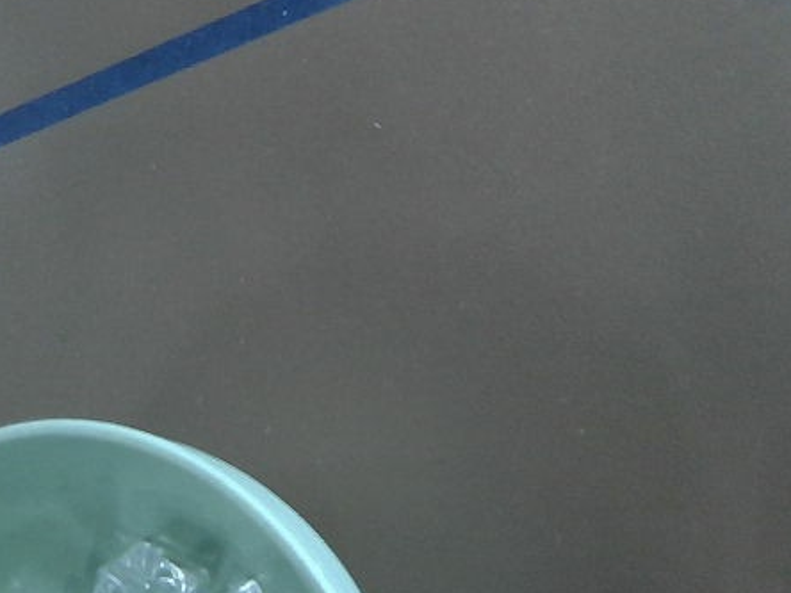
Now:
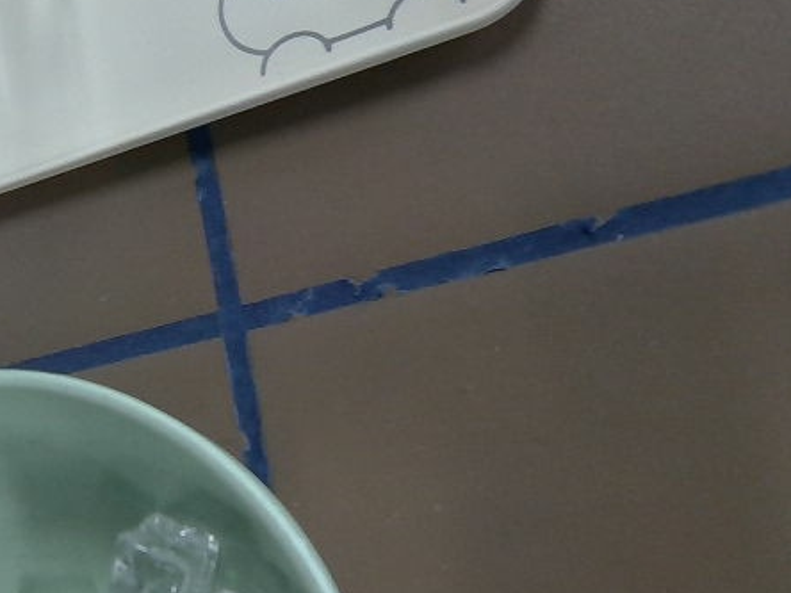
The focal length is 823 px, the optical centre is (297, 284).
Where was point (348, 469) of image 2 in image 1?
out of view
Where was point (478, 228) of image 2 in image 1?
out of view
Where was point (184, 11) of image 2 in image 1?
out of view
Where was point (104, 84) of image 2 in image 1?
out of view
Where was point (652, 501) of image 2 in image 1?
out of view
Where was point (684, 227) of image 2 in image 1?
out of view
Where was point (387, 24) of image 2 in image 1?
out of view
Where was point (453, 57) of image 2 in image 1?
out of view
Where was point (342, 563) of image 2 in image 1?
out of view
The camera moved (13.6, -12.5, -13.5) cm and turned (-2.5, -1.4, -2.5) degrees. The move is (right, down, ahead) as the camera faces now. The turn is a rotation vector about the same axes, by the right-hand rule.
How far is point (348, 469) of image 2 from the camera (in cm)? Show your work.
Match in image 1: out of view, so can't triangulate
Depth ≈ 29.0 cm
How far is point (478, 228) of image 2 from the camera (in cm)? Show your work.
Match in image 1: out of view, so can't triangulate
Depth ≈ 28.0 cm
